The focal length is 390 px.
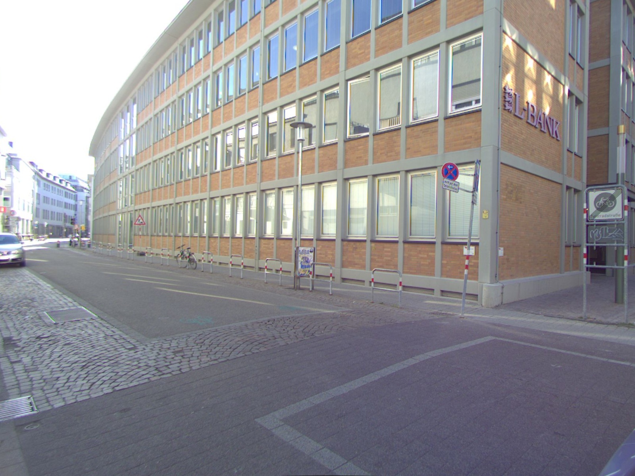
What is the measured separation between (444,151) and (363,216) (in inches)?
132

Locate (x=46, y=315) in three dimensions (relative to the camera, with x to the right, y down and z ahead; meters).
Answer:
(-4.92, 1.35, 7.35)

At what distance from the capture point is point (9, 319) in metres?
7.19

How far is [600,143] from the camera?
60.8ft

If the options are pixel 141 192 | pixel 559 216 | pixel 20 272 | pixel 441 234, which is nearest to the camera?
pixel 441 234

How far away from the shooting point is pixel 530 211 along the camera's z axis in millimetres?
11010

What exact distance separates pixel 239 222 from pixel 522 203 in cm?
1234

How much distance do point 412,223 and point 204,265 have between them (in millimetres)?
12063

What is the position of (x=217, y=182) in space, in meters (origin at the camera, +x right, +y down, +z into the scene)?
(-5.08, -2.74, 20.28)

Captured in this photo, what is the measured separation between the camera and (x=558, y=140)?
12349 millimetres

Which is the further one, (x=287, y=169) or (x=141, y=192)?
(x=141, y=192)

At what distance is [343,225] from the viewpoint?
13.2 metres

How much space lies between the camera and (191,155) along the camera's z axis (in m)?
22.9

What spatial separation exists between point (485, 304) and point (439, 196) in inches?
117

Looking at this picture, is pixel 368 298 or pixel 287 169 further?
pixel 287 169

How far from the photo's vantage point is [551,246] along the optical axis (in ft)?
39.6

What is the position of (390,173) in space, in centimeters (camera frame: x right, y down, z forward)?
(223, -187, 1186)

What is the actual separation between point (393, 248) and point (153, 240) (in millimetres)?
21767

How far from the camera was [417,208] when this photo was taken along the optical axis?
11.1 m

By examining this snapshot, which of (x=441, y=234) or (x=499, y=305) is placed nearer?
(x=499, y=305)

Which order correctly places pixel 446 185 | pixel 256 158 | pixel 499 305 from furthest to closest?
1. pixel 256 158
2. pixel 499 305
3. pixel 446 185

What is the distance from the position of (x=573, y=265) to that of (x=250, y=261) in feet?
41.3

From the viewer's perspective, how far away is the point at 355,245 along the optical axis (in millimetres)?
12674
